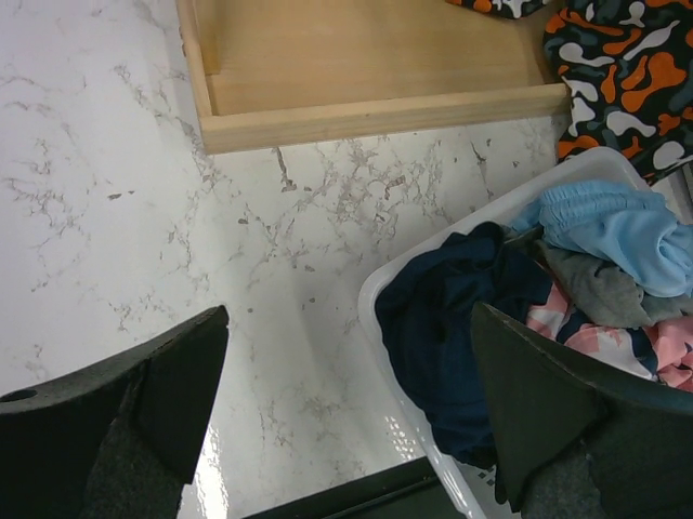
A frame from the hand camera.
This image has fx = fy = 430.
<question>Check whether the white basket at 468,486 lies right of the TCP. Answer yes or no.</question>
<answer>yes</answer>
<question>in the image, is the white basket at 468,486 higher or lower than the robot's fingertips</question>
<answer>Lower.</answer>
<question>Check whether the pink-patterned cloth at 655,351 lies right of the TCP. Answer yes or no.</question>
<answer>yes</answer>
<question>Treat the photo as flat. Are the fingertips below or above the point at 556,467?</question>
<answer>Above.</answer>
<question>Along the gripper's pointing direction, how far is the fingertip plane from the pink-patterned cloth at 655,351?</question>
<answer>6.9 cm forward.</answer>
